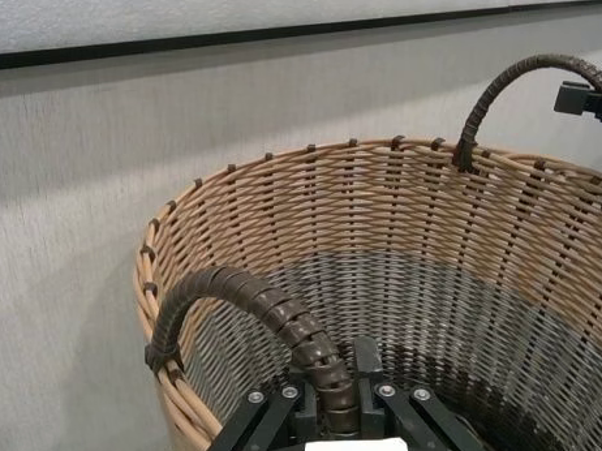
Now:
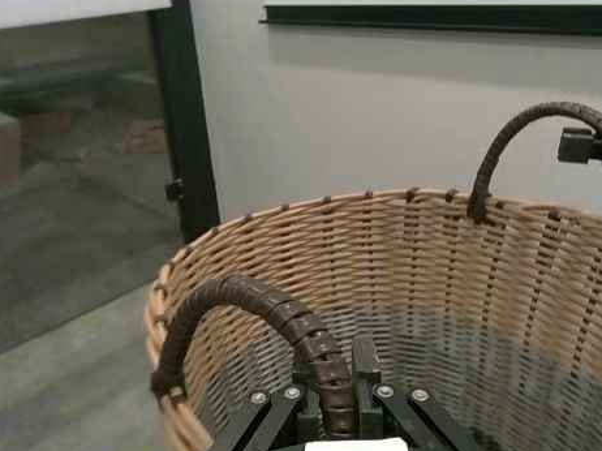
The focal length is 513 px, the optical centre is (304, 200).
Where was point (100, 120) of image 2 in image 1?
hidden
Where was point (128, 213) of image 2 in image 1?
hidden
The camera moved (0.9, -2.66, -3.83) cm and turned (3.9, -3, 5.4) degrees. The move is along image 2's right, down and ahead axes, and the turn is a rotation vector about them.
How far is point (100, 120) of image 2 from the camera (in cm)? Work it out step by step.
In image 1: hidden, so can't triangulate
Estimated depth ≈ 180.6 cm
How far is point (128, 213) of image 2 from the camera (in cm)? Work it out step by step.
In image 1: hidden, so can't triangulate
Estimated depth ≈ 197.4 cm
